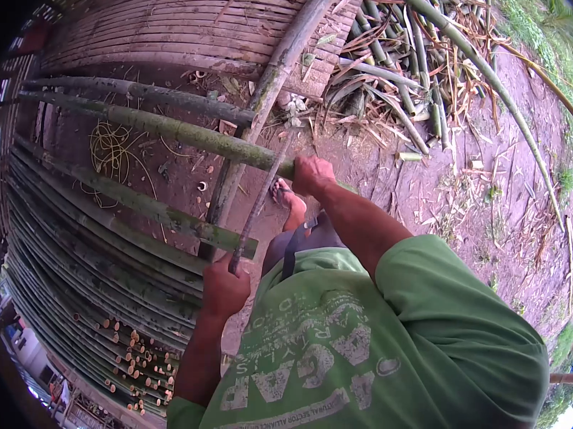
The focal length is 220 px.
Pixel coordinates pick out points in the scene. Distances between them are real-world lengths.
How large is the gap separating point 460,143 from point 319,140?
0.98 m

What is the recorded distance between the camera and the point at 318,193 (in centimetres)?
42.8

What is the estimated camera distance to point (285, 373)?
18.9 centimetres

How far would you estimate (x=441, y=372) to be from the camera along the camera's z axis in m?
0.09

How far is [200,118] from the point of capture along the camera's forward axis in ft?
3.56

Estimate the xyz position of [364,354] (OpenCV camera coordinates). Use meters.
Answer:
(0.065, 0.121, 0.153)

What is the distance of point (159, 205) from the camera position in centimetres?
57.2

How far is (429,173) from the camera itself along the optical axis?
1152 mm

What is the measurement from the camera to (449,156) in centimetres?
112.0

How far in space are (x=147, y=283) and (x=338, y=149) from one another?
42.34 inches

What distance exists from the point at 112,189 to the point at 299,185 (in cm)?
58.6

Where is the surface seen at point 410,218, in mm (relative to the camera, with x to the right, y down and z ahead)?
(785, 24, 1239)

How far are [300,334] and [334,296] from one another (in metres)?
0.07

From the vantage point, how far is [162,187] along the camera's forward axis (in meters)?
1.18

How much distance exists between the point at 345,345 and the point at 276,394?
8.9cm

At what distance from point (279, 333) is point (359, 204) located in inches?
8.64

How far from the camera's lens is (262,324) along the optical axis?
0.29 m

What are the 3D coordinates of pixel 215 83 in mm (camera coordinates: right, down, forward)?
(-391, -698, 989)
